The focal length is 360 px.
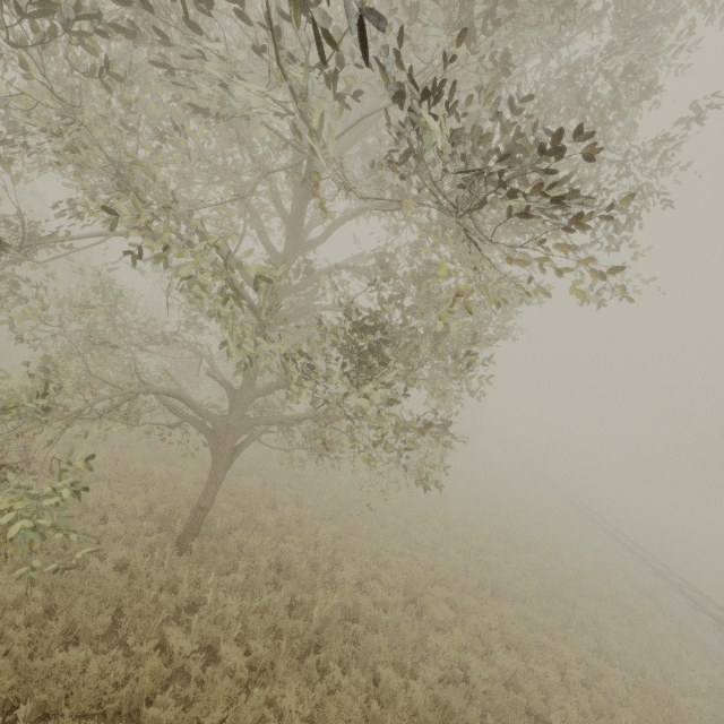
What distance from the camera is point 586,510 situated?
27297 millimetres

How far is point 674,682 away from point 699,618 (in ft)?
22.9

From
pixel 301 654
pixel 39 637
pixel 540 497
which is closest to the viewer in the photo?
pixel 39 637

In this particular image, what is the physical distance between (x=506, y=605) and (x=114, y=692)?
33.7 feet

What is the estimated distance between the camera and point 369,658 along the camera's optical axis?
739cm

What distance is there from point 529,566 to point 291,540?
32.8ft

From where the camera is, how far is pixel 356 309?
5.54 meters

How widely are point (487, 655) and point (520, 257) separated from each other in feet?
33.1

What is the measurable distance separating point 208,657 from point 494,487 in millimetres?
22313

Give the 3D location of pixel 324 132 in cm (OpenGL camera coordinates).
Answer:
(-120, 724, -1145)

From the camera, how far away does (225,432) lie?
340 inches

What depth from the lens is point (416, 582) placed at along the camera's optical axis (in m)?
10.8

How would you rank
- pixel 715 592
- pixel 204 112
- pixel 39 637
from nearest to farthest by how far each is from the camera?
pixel 204 112
pixel 39 637
pixel 715 592

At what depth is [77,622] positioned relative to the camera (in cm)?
614

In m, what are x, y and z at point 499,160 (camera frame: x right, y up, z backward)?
(1.03, 1.51, -2.71)

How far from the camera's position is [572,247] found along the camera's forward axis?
13.7ft

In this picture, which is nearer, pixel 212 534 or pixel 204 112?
pixel 204 112

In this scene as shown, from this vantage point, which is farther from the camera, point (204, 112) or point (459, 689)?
point (459, 689)

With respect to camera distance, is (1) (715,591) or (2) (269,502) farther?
(1) (715,591)

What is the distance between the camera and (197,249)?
12.6 feet

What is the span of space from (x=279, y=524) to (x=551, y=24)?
42.3 feet

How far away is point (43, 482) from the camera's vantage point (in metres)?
9.27
